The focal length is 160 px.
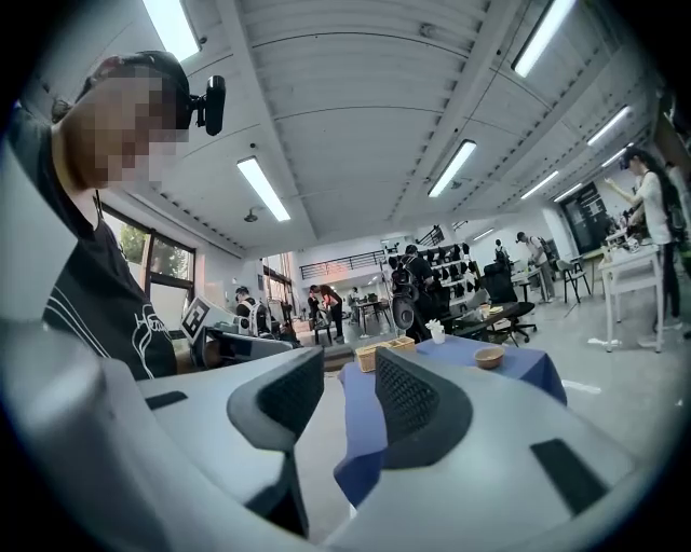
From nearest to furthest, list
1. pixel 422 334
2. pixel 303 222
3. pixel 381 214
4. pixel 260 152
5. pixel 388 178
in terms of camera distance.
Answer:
pixel 422 334, pixel 260 152, pixel 388 178, pixel 303 222, pixel 381 214

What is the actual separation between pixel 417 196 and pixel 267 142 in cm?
285.6

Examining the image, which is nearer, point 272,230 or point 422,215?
point 272,230

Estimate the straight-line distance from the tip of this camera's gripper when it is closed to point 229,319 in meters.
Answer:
0.223

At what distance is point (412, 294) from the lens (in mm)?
1287

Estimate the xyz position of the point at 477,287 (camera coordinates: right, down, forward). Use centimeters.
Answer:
(280.1, 37.4, 299.2)

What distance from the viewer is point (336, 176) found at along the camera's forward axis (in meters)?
2.218

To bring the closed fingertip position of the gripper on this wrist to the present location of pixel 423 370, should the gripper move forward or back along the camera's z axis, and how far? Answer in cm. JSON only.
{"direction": "back", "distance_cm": 3.8}

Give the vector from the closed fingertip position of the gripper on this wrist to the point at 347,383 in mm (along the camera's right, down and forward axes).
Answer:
(-2, 473, 560)

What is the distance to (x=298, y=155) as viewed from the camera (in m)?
1.709

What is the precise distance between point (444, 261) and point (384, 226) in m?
1.615

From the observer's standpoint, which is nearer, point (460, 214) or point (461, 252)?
point (461, 252)

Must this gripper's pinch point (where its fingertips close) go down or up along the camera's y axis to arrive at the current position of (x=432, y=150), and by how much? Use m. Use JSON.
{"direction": "up", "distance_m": 1.719}

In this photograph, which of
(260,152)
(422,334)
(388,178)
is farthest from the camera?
(388,178)

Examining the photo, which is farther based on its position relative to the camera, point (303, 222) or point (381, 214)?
point (381, 214)

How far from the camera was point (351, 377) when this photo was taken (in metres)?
0.713

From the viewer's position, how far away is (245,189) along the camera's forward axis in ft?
6.403

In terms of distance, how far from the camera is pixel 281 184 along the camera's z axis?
207.4cm

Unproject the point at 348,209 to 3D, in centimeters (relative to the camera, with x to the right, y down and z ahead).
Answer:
(-1.6, -123.3, 318.7)

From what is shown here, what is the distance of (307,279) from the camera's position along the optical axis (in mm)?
4244

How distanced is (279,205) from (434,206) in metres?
3.522

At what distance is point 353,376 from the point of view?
2.359 ft

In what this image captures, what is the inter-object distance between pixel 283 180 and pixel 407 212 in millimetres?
2908

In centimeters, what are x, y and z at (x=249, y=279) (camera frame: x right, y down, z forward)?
(-255.1, 24.7, 381.1)

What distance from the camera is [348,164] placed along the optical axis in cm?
203.7

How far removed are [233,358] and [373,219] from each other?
12.854 feet

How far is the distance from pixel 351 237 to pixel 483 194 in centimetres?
336.8
